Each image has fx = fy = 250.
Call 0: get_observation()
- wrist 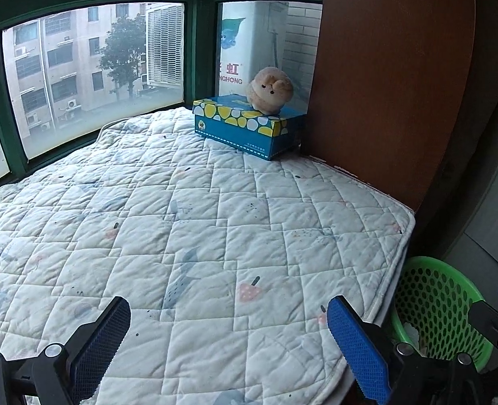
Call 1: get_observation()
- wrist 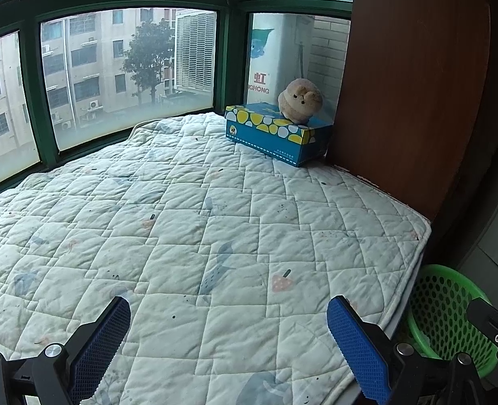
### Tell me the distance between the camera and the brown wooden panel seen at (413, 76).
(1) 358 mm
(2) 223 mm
(1)

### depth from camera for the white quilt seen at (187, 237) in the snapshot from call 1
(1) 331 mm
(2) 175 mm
(1)

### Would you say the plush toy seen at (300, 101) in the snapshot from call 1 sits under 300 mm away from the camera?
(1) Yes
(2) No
(2)

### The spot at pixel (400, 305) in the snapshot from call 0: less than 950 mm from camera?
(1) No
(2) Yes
(2)

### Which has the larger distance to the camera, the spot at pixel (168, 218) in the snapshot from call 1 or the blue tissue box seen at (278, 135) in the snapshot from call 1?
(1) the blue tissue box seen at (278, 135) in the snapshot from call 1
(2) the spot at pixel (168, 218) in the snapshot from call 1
(1)

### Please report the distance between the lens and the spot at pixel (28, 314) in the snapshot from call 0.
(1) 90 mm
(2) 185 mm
(2)

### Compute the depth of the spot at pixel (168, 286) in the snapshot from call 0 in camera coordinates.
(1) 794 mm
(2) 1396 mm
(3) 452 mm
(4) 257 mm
(4)

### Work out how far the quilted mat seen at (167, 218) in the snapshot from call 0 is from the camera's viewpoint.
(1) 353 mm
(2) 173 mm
(1)

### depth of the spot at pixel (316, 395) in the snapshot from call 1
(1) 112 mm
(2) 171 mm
(2)

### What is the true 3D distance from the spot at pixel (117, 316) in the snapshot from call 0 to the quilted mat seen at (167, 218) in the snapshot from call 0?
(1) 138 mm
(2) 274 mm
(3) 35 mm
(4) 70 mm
(2)

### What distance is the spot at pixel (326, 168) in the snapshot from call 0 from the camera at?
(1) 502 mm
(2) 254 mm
(1)

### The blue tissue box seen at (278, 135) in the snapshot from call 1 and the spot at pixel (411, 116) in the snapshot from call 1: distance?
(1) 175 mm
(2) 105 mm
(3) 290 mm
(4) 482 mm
(3)

